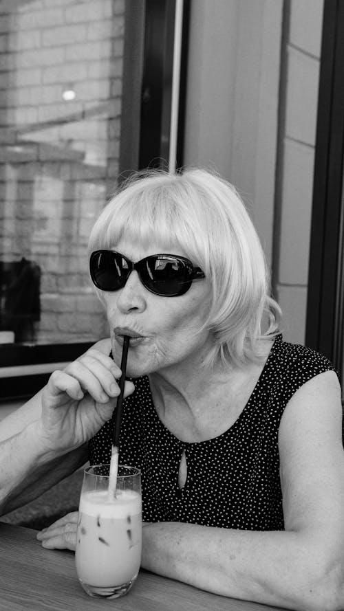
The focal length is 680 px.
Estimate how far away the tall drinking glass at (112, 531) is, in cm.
90.7
